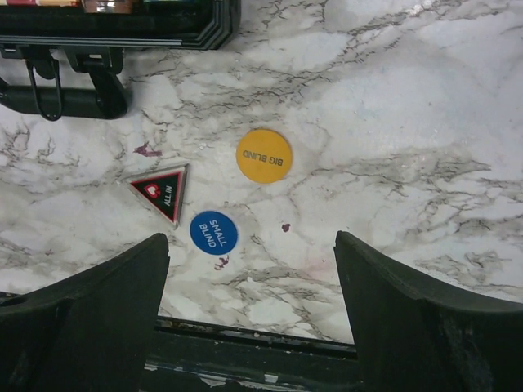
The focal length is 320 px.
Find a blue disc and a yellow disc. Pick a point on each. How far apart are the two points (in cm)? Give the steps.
Blue disc: pixel (213, 230), depth ≈ 31.5 cm
Yellow disc: pixel (264, 154), depth ≈ 27.2 cm
Difference across the image ≈ 8.5 cm
Depth difference = 31.5 − 27.2 = 4.3 cm
Straight-line distance = √(difference across the image² + depth difference²) = √(8.5² + 4.3²) = 9.5 cm
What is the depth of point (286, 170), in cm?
27.4
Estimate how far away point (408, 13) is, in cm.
21.3
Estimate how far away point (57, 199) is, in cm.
34.3
